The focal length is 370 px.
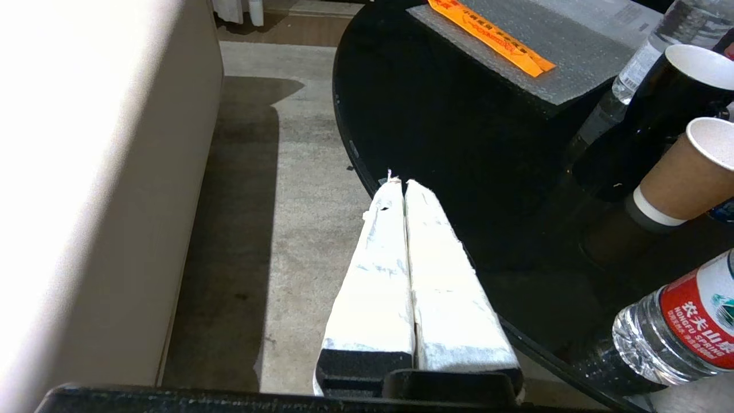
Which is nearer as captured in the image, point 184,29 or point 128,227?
point 128,227

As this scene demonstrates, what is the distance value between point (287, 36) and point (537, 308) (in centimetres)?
131.3

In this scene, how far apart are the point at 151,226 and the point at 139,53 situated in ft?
0.727

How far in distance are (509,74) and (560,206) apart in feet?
0.775

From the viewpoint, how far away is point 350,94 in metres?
0.470

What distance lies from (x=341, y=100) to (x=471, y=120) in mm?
167

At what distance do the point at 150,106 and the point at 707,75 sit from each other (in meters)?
0.646

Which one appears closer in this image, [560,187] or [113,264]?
[113,264]

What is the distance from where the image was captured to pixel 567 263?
14.07 inches

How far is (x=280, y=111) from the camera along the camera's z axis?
1.076 meters

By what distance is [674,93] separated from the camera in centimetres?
41.7

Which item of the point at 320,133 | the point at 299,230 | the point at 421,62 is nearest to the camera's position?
the point at 421,62

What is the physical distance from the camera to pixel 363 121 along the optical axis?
443 millimetres

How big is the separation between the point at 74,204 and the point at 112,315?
0.116 metres

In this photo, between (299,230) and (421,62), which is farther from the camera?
(299,230)

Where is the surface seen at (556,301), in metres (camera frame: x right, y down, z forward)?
(0.170, 0.079, 0.330)

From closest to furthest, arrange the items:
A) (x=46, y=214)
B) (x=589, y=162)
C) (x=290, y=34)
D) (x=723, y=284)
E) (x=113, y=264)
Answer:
(x=723, y=284), (x=46, y=214), (x=113, y=264), (x=589, y=162), (x=290, y=34)

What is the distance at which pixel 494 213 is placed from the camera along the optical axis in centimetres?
38.3

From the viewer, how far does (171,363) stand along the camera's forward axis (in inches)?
25.76

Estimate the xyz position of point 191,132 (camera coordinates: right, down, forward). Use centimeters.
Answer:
(-29.5, -13.6, 62.0)

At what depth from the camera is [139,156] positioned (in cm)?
43.1

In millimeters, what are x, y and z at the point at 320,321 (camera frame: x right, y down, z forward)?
(-90, 212, 726)

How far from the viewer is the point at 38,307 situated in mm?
291
